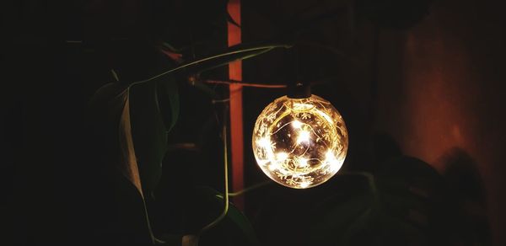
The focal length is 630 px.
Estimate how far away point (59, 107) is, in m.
0.779
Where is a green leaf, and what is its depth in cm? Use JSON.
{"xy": [218, 60], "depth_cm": 65.7}
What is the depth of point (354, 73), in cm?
90.1
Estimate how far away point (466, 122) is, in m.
0.723
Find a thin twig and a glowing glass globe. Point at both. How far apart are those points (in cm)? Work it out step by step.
Thin twig: pixel (244, 83), depth ≈ 72.2 cm
Glowing glass globe: pixel (299, 141), depth ≈ 63.8 cm
Offset in the image plane ≈ 8.5 cm
Depth offset = 72.2 - 63.8 = 8.4 cm
Total distance = √(offset in the image plane² + depth offset²) = √(8.5² + 8.4²) = 12.0 cm
